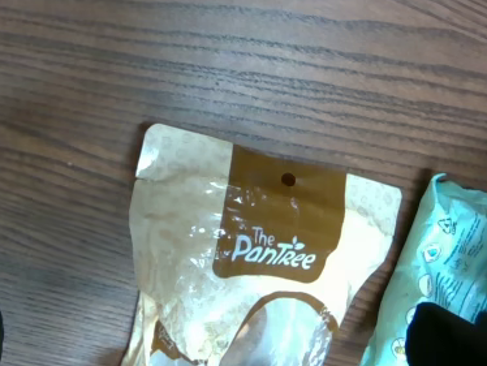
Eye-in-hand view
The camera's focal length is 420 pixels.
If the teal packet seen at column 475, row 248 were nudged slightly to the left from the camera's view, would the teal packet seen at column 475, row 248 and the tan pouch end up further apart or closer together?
Closer together
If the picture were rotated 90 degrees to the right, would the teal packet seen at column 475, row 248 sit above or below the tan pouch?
Below
